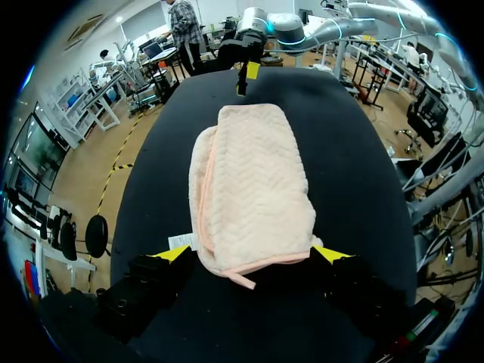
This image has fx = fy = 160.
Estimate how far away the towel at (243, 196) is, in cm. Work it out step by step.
Real size ≈ 19.7 cm
Edges: (190, 210), (307, 180)
Apparent size = √((307 − 190)² + (210 − 180)²) = 121 px
Distance from the camera = focal length × real size ÷ apparent size = 160 × 19.7 ÷ 121 = 26.0 cm
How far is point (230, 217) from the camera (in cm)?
22.4
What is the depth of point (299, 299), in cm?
18.8
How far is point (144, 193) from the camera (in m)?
0.29
